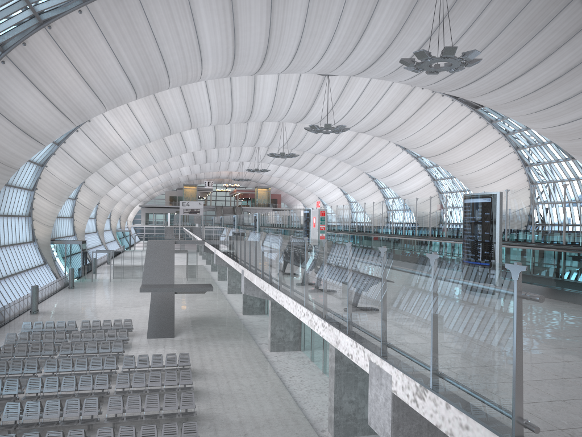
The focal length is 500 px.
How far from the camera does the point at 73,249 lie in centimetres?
5019

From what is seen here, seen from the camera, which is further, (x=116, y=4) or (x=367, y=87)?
(x=367, y=87)

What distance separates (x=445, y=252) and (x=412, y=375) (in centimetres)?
895

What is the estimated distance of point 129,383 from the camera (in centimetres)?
1816

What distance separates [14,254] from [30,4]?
2346cm

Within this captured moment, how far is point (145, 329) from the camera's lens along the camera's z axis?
29015 mm

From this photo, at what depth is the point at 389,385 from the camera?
15.4 feet

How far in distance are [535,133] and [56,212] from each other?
148 feet

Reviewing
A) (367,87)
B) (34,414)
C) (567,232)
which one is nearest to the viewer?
(567,232)

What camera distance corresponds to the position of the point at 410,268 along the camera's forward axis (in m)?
4.29

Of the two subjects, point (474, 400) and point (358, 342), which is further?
point (358, 342)

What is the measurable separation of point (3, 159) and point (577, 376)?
2999 centimetres

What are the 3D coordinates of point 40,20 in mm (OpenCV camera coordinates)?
(-11296, -8891, 22689)

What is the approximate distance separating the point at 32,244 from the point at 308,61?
2905 centimetres

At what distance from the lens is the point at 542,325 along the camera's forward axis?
259 inches

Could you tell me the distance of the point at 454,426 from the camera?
11.8ft

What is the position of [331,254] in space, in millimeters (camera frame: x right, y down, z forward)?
(518, 452, 6420)

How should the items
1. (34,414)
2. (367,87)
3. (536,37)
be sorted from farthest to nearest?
(367,87)
(536,37)
(34,414)

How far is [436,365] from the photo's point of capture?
384 centimetres

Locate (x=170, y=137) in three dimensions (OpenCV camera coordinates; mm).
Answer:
(-14852, -9890, 61983)

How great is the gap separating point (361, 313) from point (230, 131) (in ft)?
198

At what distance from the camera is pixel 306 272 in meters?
7.60
